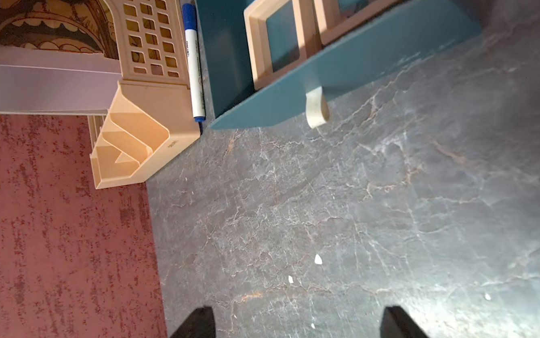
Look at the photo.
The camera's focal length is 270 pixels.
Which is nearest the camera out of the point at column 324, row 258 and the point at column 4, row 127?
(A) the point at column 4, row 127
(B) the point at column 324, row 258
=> (B) the point at column 324, row 258
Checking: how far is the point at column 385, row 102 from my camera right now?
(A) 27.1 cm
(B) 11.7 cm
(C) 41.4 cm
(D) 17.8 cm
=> (D) 17.8 cm
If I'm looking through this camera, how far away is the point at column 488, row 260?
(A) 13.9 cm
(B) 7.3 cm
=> (A) 13.9 cm
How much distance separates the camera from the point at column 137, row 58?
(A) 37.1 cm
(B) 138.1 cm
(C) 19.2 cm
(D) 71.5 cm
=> (A) 37.1 cm
